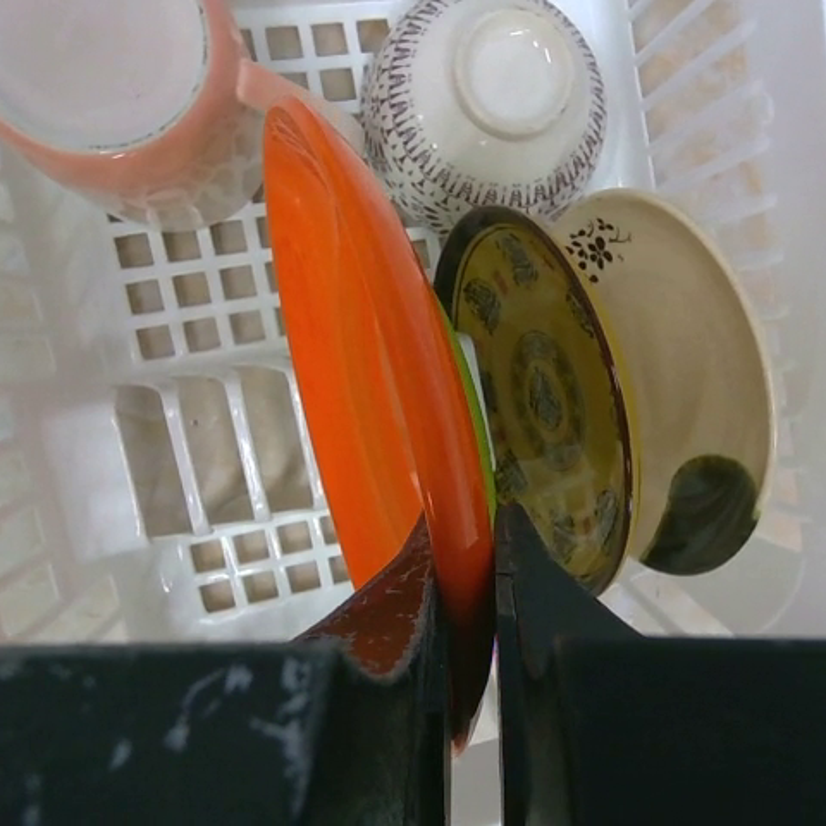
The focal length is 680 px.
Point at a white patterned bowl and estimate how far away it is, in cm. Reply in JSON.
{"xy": [486, 95], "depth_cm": 26.0}
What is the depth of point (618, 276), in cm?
27.3
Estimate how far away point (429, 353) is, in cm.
9.8
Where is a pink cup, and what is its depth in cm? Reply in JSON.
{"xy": [133, 102], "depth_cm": 20.4}
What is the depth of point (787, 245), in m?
0.24
